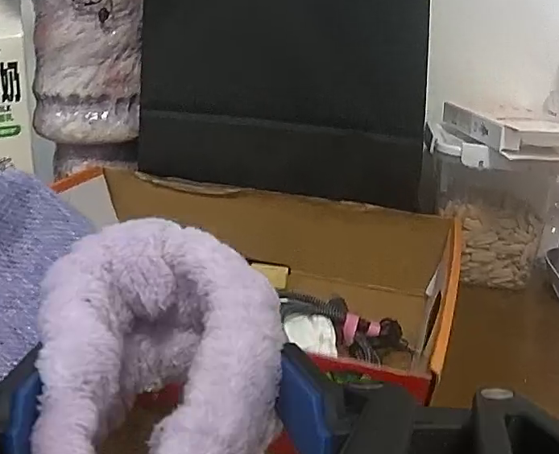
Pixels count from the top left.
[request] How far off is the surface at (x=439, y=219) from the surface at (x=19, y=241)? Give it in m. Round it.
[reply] Estimated: 0.34 meters.
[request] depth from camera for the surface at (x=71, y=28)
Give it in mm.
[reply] I'd say 495 millimeters.
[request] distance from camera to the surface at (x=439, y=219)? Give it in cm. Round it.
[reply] The surface at (x=439, y=219) sits about 46 centimeters away.
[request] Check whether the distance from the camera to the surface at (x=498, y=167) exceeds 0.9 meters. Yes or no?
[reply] No.
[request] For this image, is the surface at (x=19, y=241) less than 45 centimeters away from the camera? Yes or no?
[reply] Yes.
